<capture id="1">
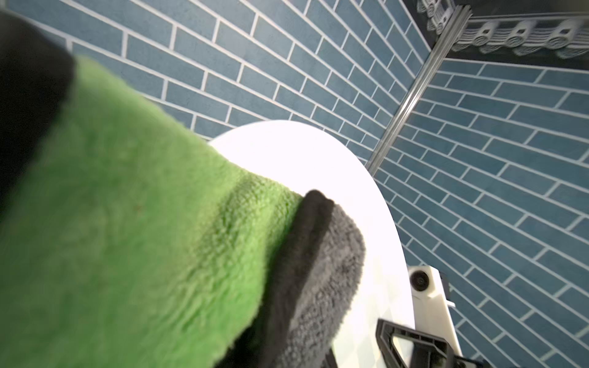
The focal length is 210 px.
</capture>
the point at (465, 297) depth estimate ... 0.557 m
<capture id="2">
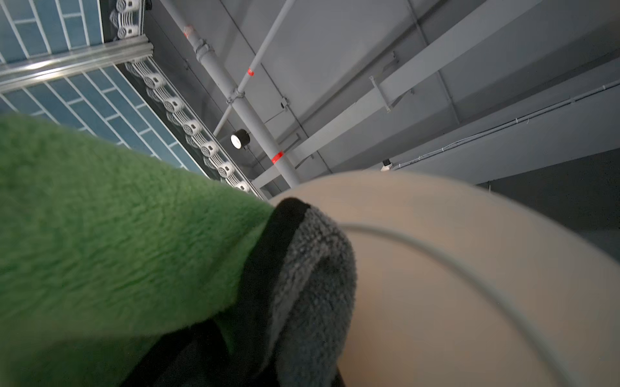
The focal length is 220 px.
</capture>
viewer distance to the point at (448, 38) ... 1.293 m
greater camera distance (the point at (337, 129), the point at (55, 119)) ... The point at (337, 129)
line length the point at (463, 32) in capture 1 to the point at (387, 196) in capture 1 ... 0.496 m
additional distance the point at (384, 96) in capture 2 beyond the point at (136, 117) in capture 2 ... 0.997 m
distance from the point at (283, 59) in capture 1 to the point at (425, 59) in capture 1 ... 0.517 m
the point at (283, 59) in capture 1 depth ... 0.448 m
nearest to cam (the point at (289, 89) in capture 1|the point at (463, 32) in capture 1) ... The point at (289, 89) in capture 1
